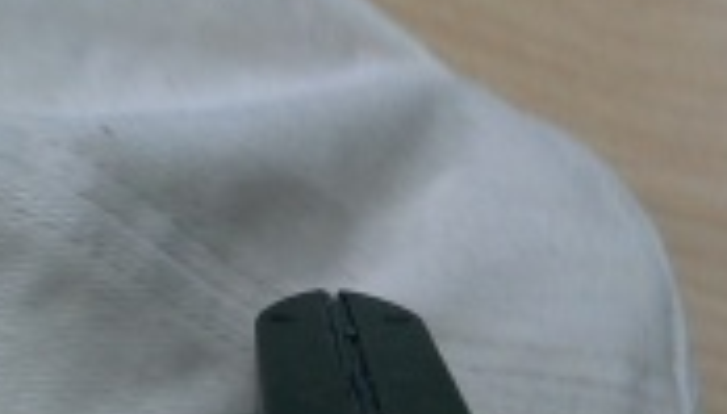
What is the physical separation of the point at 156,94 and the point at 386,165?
1.99 inches

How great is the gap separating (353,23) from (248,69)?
0.03 m

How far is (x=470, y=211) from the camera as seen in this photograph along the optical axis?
180 mm

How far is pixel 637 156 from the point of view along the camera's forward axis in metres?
0.20

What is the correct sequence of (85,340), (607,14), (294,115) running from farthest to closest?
(607,14)
(294,115)
(85,340)

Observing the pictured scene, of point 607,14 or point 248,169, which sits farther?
point 607,14

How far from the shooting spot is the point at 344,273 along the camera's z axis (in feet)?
0.56

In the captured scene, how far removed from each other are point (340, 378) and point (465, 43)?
13.6 centimetres

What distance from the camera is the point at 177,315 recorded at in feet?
0.52

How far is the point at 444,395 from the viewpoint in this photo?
0.09 m

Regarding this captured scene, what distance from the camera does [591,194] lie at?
18.7 centimetres

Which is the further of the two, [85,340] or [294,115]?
[294,115]

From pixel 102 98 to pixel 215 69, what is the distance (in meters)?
0.03

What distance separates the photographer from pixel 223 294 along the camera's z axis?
0.529 ft

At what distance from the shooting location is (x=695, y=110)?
0.21m

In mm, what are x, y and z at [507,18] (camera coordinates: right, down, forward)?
(32, -43, 222)

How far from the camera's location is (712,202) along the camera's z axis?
0.648ft

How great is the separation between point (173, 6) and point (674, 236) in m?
0.12

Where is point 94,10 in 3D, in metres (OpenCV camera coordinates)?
(-0.059, -0.043, 0.198)

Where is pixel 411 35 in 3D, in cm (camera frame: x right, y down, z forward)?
(1.0, -3.8, 21.1)

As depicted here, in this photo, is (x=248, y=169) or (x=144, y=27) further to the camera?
(x=144, y=27)

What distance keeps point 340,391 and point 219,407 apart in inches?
2.63

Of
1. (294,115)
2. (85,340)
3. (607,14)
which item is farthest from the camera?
(607,14)
